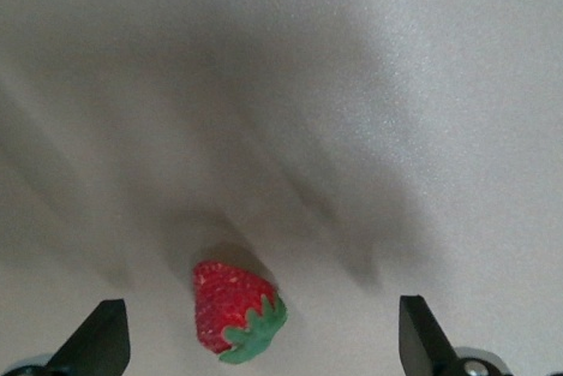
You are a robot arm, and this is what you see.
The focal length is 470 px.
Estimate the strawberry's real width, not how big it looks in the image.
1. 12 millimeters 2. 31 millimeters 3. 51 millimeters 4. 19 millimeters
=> 2
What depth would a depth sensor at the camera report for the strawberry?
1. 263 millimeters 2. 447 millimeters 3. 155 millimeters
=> 3
